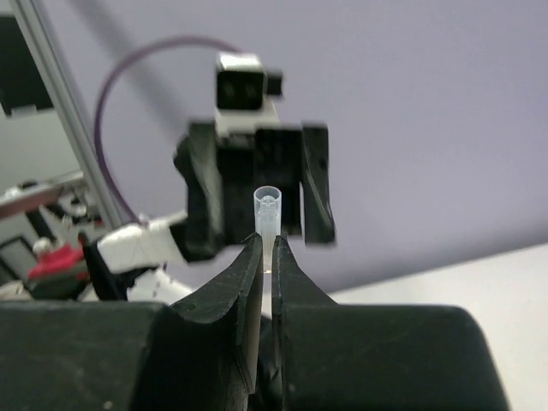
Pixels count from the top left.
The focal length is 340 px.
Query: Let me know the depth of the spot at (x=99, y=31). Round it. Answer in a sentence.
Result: As far as I can tell, the spot at (x=99, y=31) is 60 centimetres from the camera.
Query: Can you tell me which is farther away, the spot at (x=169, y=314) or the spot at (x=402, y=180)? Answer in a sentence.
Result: Of the spot at (x=169, y=314) and the spot at (x=402, y=180), the one farther from the camera is the spot at (x=402, y=180).
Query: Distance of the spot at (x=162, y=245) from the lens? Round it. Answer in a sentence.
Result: The distance between the lens and the spot at (x=162, y=245) is 43 centimetres.
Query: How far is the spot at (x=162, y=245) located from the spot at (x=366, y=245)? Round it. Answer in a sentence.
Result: The spot at (x=162, y=245) and the spot at (x=366, y=245) are 49 centimetres apart.
